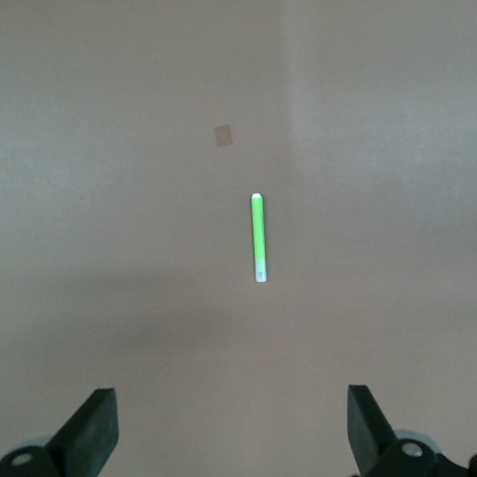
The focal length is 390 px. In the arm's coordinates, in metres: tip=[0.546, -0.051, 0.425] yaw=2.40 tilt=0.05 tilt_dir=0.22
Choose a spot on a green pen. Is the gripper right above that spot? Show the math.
Green pen: at (257, 198)
Spot straight below the gripper: (260, 249)
Offset right in the picture ≈ -0.005 m
Offset up in the picture ≈ 0.077 m
Picture right, in the arm's axes = (cos(yaw), sin(yaw)) = (cos(2.40), sin(2.40)) = (-0.737, 0.675)
Picture up, in the arm's axes = (-sin(yaw), cos(yaw)) = (-0.675, -0.737)
Move = offset right * picture right + offset up * picture up = -0.005 * (-0.737, 0.675) + 0.077 * (-0.675, -0.737) = (-0.048, -0.060) m
Target = tip + move = (0.546, -0.051) + (-0.048, -0.060) = (0.498, -0.111) m
Length of the move = sqrt((-0.048)^2 + (-0.060)^2) = 0.077 m
Lined up (within 0.02 m)? 0.077 >= 0.02, so no
